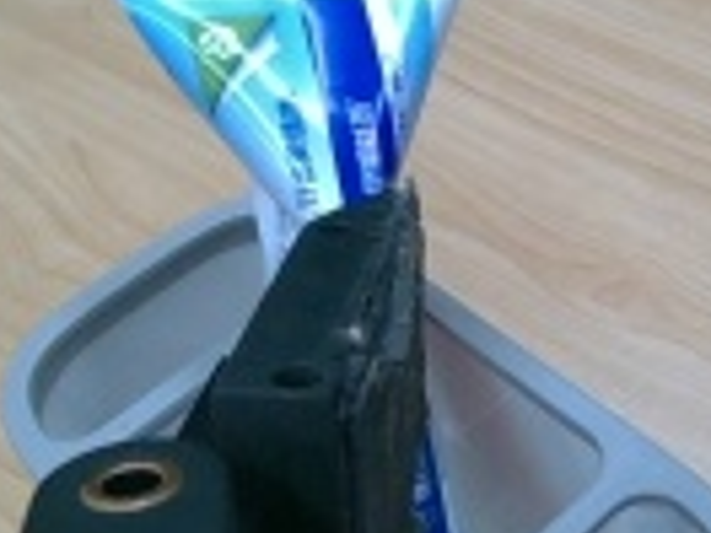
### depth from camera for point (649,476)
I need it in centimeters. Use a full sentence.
The estimated depth of point (649,476) from the camera is 18.9cm.

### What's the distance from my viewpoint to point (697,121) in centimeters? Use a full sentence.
Point (697,121) sits 40.9cm from the camera.

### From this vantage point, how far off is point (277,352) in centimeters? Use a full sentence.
Looking through the camera, point (277,352) is about 8.2cm away.

